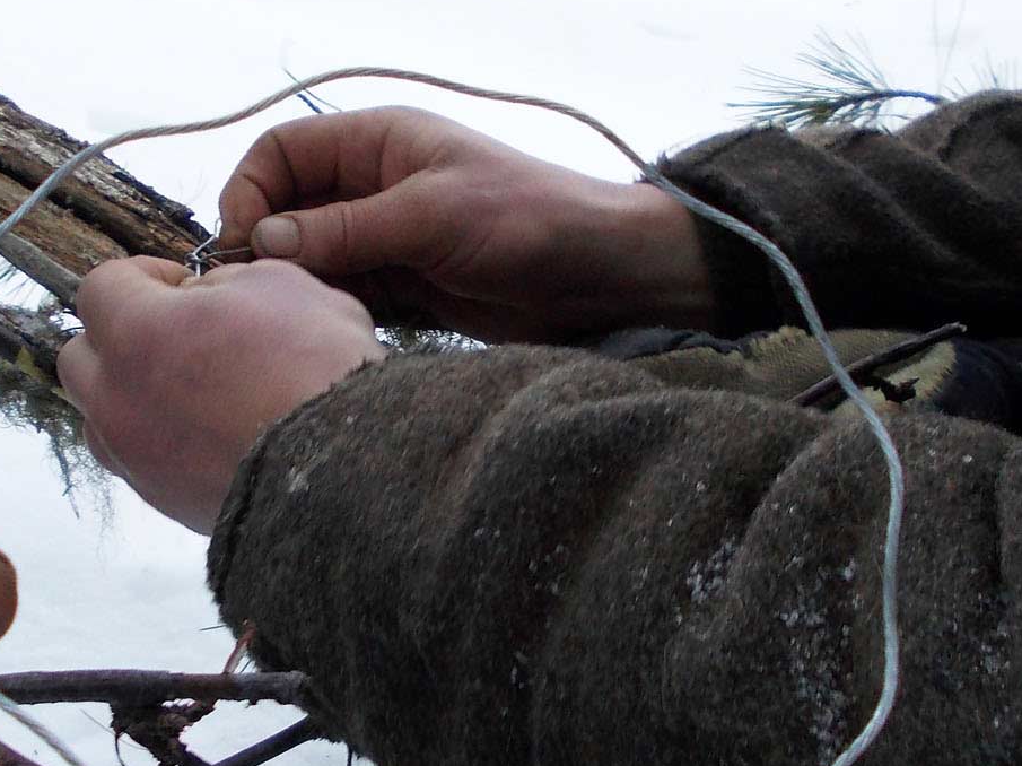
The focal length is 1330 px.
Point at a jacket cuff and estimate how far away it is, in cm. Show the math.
Position in the image: (724, 249)
Edges: (713, 136), (757, 328)
Apparent size = √((757 − 713)² + (328 − 136)²) = 197 px
Actual size ≈ 7.2 cm
Depth = focal length × actual size / apparent size = 1330 × 7.2 / 197 = 48.6 cm
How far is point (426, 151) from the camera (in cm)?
46.4
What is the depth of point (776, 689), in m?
0.265
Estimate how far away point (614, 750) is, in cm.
28.0
